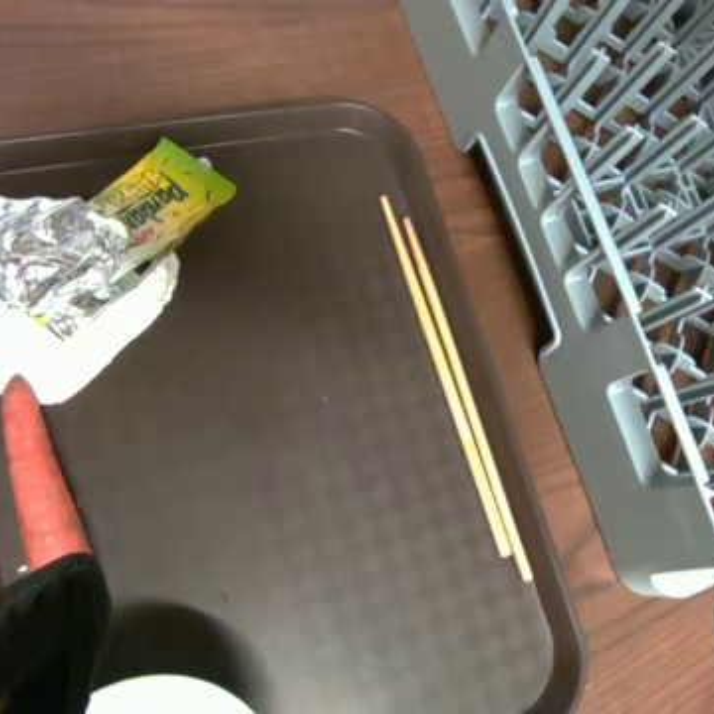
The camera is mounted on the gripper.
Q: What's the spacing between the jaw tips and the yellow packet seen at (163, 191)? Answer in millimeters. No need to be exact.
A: 328
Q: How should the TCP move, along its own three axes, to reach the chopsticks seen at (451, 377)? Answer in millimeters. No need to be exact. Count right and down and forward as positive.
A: [22, 120, 291]
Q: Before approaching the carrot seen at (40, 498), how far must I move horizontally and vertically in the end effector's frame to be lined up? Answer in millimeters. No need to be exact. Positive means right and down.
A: [-181, 125]
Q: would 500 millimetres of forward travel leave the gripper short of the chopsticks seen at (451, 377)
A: No
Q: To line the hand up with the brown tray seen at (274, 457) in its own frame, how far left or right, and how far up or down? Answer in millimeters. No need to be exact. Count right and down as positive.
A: [-80, 141]
